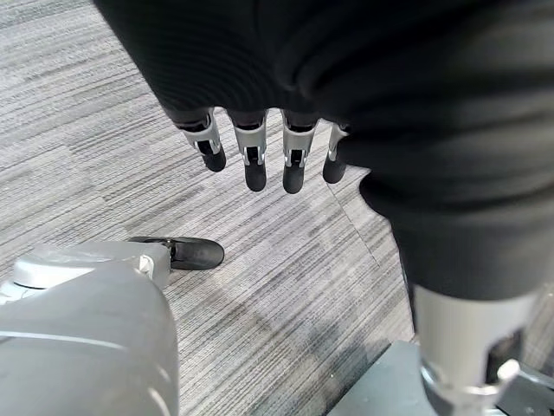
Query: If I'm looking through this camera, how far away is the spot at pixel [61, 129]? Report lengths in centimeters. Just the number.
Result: 46.8
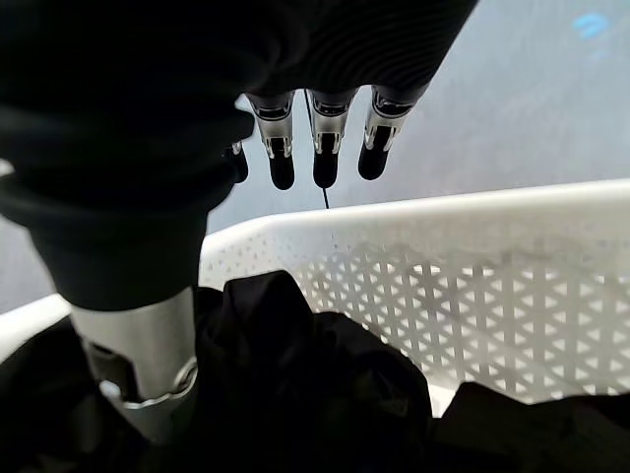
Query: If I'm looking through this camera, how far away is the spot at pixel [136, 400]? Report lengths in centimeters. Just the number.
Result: 6.9
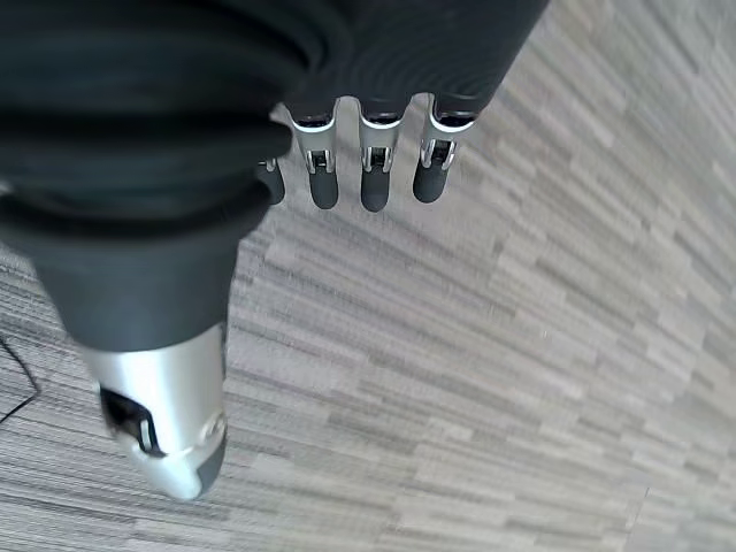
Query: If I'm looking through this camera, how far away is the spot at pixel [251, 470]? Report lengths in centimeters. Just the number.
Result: 58.9
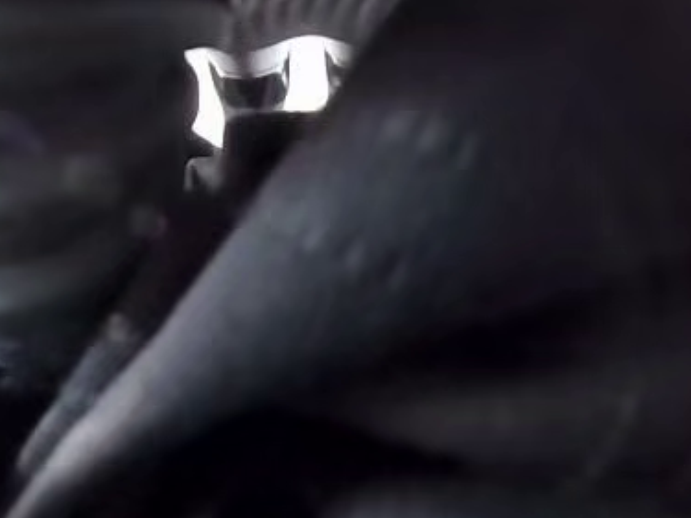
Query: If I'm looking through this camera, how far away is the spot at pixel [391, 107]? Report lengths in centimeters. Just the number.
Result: 5.8
